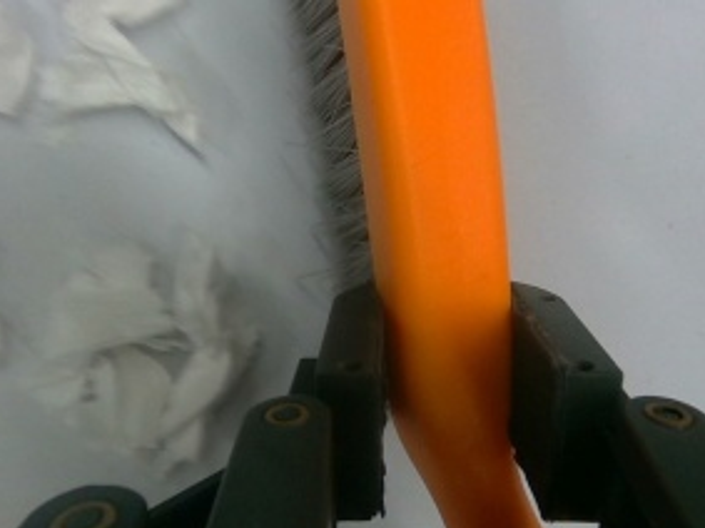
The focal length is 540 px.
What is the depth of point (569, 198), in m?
0.169
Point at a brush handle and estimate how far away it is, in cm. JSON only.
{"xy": [437, 212], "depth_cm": 8.9}
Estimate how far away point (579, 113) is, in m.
0.169
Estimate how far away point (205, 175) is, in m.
0.152
